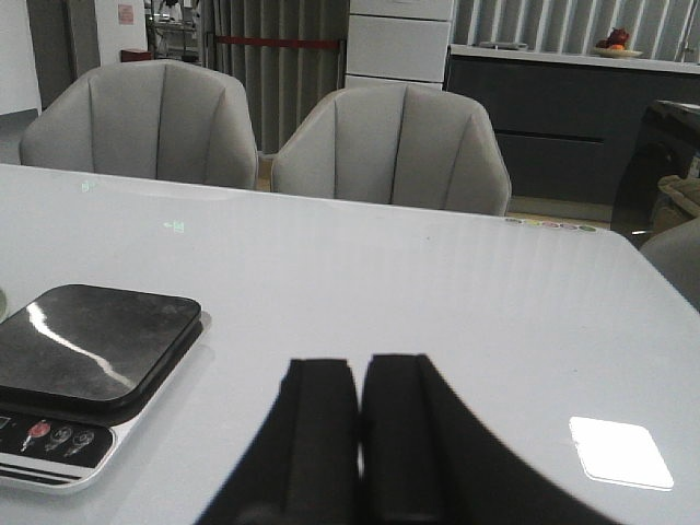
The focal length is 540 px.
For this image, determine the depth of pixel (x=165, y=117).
~1.218 m

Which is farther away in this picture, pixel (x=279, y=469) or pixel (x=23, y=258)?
pixel (x=23, y=258)

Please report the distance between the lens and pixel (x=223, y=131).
~1.140 m

